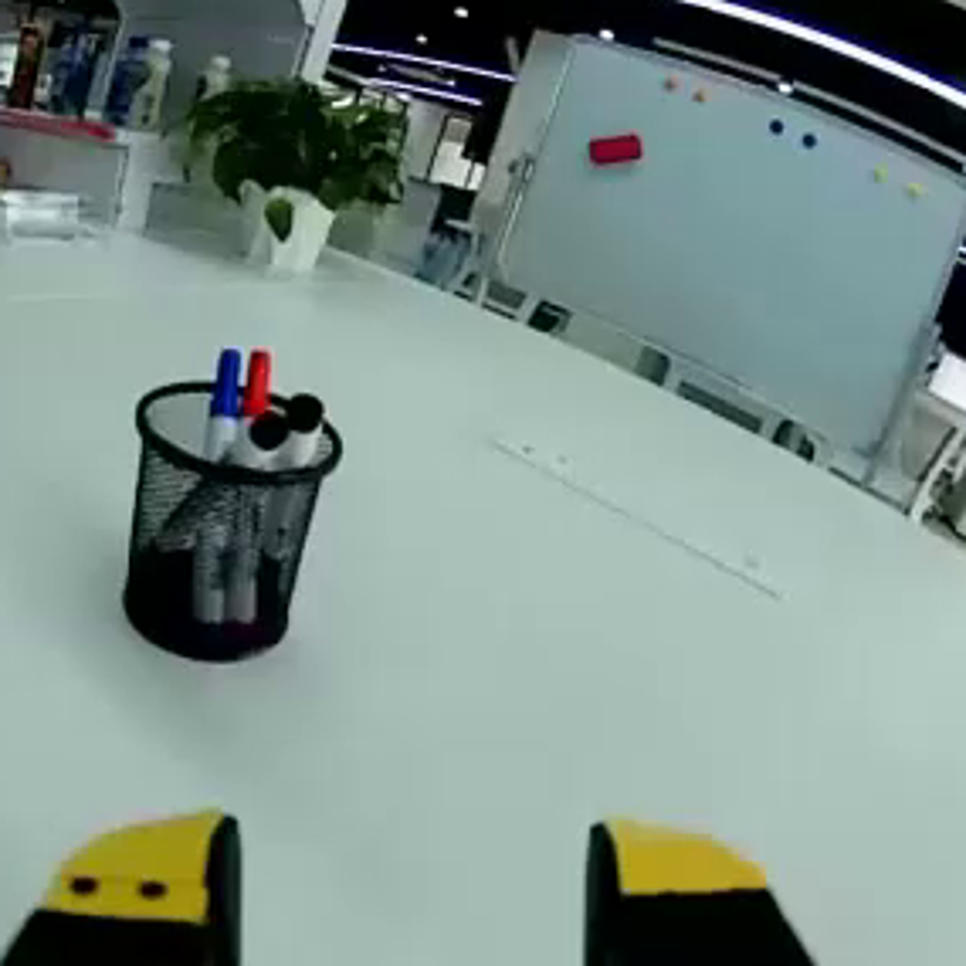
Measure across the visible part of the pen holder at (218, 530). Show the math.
Physical size ~ 7.2 cm
Edges: (136, 500), (301, 552)
Apparent size = sqrt((301 - 136)**2 + (552 - 500)**2) = 173 px
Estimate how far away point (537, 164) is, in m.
1.405
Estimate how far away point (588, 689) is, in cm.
36.0
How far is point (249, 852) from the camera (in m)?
0.218
